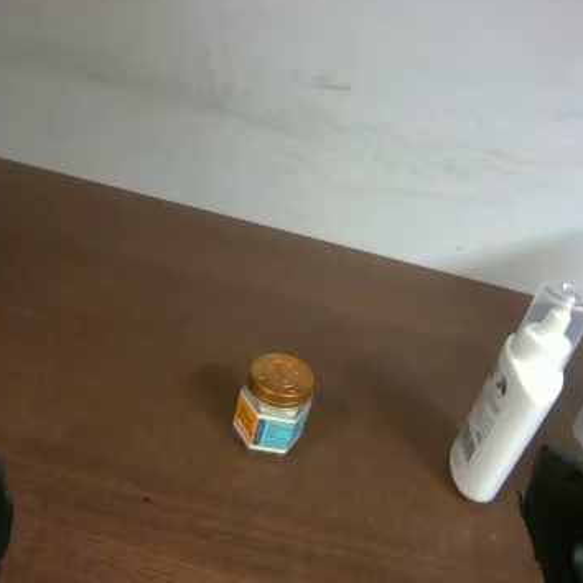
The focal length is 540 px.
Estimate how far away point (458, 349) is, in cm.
47.7
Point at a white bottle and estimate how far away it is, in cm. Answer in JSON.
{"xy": [522, 386], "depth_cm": 28.1}
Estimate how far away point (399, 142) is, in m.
0.567
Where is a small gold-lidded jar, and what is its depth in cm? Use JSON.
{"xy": [274, 404], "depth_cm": 30.2}
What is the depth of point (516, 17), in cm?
49.8
